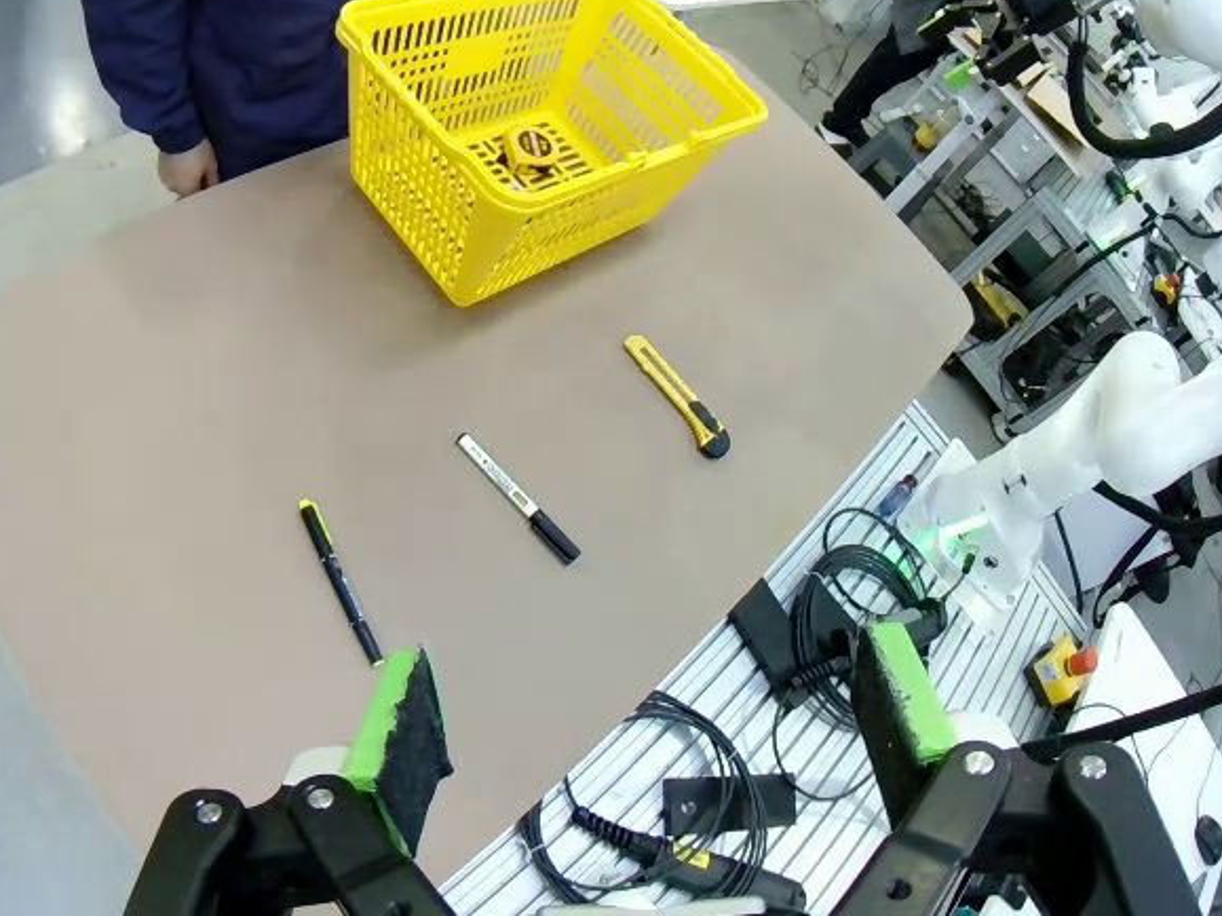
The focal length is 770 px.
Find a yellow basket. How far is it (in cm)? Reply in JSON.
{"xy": [564, 55], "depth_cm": 79.6}
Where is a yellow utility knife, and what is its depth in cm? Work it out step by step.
Position in the image: (714, 442)
Edges: (637, 336), (722, 454)
Apparent size = sqrt((722 - 637)^2 + (454 - 336)^2) = 145 px
Actual size ≈ 14.1 cm
Distance from the camera = focal length * actual size / apparent size = 770 * 14.1 / 145 = 74.9 cm
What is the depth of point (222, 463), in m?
0.534
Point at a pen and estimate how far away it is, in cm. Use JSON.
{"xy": [311, 513], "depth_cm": 53.7}
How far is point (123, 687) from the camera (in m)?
0.429
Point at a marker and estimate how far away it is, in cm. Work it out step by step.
Position in the image: (541, 524)
Edges: (459, 437), (573, 558)
Apparent size = sqrt((573 - 459)^2 + (558 - 437)^2) = 166 px
Actual size ≈ 13.6 cm
Distance from the camera = focal length * actual size / apparent size = 770 * 13.6 / 166 = 63.1 cm
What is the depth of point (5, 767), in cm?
88.6
